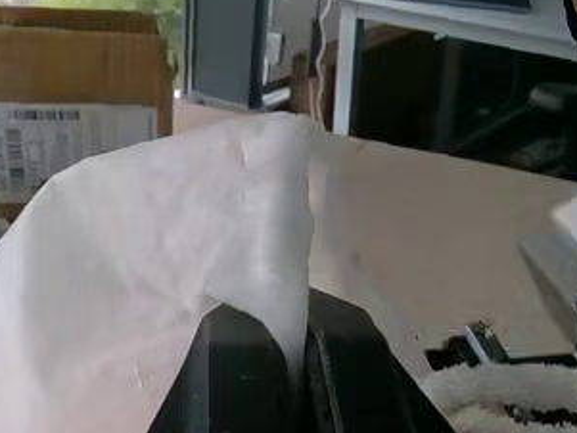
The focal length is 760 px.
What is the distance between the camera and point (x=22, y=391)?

about 11.9 cm

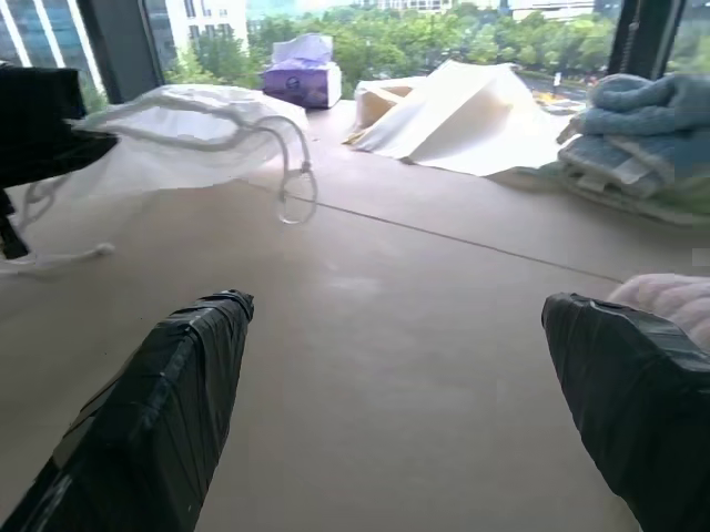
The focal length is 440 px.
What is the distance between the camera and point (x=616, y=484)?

about 7.2 cm

